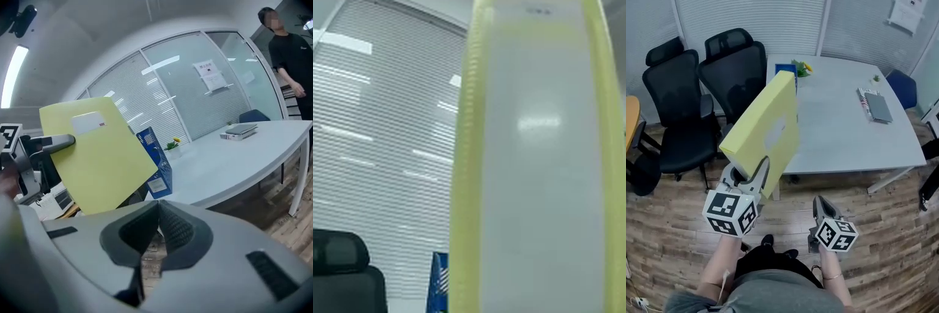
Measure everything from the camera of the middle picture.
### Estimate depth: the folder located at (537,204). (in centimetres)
About 6.3 centimeters from the camera.

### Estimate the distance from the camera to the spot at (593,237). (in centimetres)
It's about 5.7 centimeters away.

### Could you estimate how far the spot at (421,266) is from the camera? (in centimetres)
Roughly 102.2 centimeters from the viewpoint.

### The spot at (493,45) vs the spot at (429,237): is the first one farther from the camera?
Nope.

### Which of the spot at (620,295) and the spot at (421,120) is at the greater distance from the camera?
The spot at (421,120) is the farther one.

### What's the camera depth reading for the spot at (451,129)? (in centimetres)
It's about 127.2 centimeters away.

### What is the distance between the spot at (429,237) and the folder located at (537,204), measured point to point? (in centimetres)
Best guess: 110.4 centimeters.

